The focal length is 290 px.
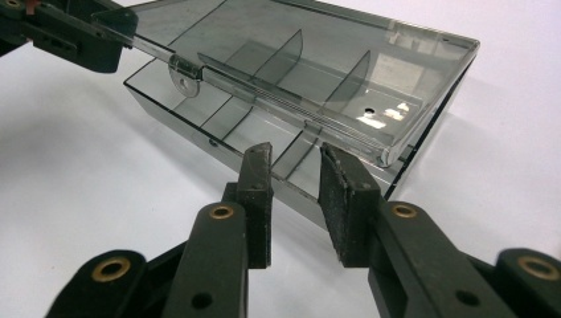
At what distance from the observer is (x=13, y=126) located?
0.889 ft

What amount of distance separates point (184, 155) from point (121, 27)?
0.10m

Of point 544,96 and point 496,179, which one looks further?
point 544,96

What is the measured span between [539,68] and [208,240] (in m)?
0.25

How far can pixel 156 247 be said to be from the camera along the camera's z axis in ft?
0.57

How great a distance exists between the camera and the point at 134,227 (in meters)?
0.18

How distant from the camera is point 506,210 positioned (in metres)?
0.15

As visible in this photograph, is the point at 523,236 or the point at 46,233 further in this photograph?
the point at 46,233

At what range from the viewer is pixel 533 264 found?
2.29 inches

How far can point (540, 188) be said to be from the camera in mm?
153

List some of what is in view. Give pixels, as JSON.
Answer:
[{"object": "clear latch", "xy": [184, 73]}]

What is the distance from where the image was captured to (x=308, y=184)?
0.17m

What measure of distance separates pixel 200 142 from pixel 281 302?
9.9cm

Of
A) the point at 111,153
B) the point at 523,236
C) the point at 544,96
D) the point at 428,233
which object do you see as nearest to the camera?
the point at 428,233

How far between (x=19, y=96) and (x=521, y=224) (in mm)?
436

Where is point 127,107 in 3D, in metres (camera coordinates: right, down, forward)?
(-0.133, -0.044, 0.249)

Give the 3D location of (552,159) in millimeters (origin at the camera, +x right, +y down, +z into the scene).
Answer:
(153, 1, 161)

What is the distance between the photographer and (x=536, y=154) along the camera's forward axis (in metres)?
0.16
